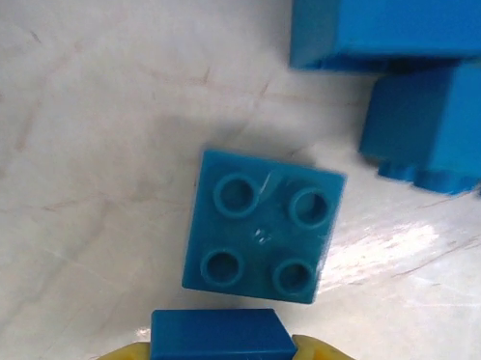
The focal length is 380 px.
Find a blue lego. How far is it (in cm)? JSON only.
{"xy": [221, 342], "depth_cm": 7.9}
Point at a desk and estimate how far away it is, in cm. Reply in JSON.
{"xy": [58, 182], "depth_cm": 9.7}
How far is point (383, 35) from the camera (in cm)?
6.3
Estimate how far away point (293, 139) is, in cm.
9.8
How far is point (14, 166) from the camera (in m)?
0.095
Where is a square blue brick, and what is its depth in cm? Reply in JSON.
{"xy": [262, 226], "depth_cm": 8.3}
